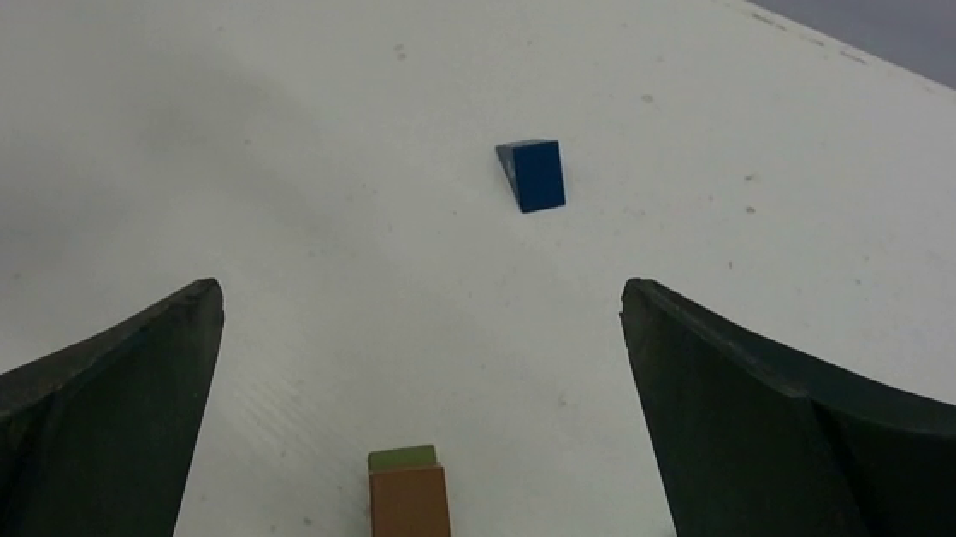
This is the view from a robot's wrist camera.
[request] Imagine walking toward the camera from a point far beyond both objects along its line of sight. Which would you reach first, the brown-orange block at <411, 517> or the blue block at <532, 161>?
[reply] the blue block
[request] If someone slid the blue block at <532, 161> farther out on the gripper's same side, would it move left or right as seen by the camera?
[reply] right
